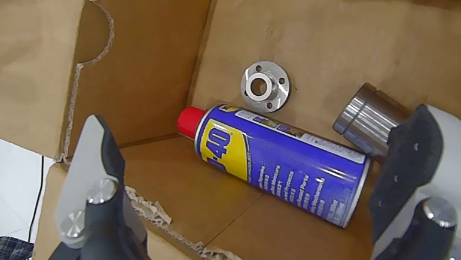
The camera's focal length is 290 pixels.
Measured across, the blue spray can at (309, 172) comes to 6.2 cm.
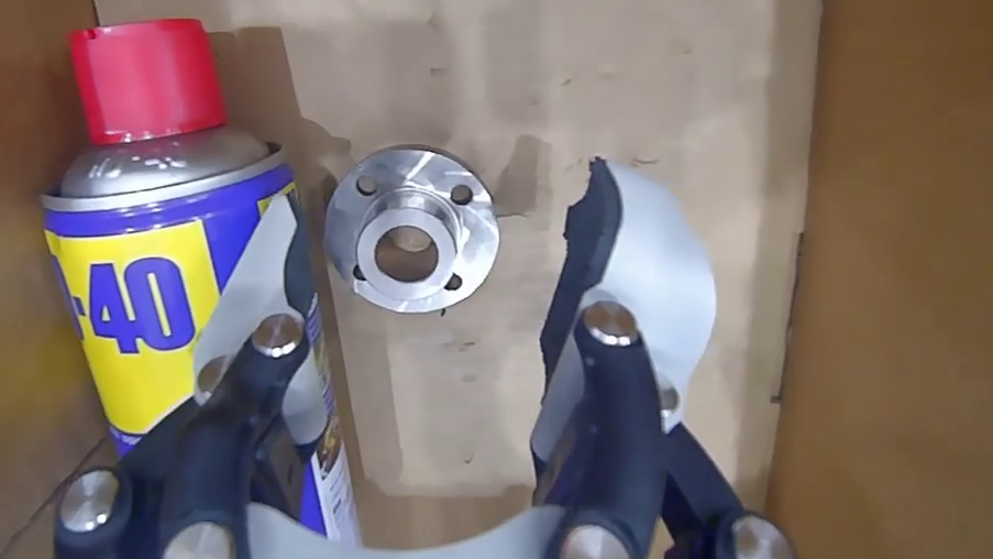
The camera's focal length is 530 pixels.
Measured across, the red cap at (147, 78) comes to 3.1 cm.
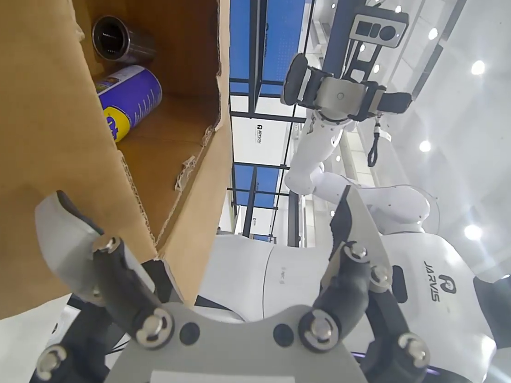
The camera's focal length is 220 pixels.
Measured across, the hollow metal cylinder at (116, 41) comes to 4.5 cm.
